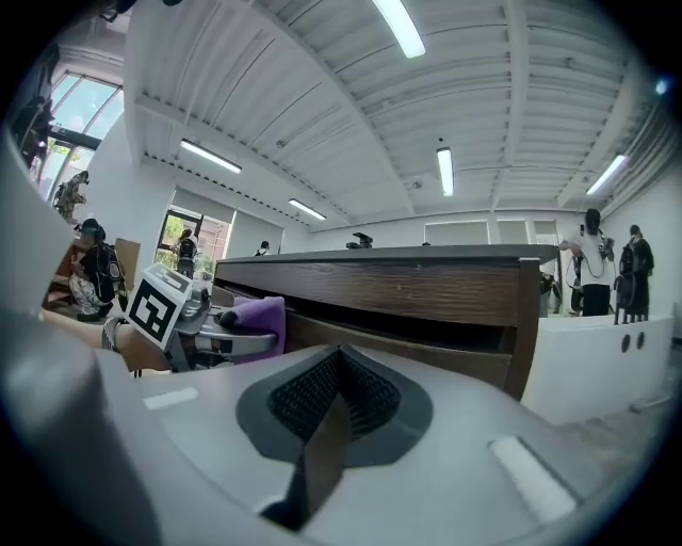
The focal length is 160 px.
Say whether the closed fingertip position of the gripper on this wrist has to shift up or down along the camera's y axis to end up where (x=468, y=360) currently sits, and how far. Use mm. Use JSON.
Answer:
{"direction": "down", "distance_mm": 28}

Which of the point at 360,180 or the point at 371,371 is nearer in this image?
the point at 371,371

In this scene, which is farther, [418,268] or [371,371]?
[418,268]

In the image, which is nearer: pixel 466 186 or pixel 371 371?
pixel 371 371

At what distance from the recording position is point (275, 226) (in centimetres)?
505.3

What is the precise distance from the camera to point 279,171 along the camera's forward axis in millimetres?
2867

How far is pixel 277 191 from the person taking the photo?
149.66 inches

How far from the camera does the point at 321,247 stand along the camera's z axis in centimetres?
557.4

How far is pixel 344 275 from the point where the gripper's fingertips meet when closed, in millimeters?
90

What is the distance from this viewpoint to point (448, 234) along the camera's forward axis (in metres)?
3.521

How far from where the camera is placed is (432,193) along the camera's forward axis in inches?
122.26

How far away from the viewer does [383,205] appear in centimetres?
396.1

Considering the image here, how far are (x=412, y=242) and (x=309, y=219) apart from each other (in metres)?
3.348

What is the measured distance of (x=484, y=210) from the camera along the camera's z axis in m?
2.978

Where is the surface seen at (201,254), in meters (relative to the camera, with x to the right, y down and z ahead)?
(-3.609, -0.209, 3.493)

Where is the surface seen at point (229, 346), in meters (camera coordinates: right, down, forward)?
(-0.132, 0.101, 0.159)

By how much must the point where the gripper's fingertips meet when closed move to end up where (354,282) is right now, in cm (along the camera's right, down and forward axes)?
(2.4, -3.1, 7.2)

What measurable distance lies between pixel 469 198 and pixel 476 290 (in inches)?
168.40

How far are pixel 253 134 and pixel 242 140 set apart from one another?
26.6 centimetres

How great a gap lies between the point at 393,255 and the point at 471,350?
0.111 metres

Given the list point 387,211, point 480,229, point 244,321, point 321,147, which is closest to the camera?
point 244,321

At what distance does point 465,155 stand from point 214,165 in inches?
191.80

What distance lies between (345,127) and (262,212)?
3.661 m

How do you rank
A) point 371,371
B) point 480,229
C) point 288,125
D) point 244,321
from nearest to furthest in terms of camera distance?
point 371,371 → point 244,321 → point 288,125 → point 480,229

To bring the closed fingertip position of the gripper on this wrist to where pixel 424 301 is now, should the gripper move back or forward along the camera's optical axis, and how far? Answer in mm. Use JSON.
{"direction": "forward", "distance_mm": 26}

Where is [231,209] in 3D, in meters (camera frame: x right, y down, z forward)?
(-3.070, -1.513, 4.006)

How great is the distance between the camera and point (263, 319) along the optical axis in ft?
0.626
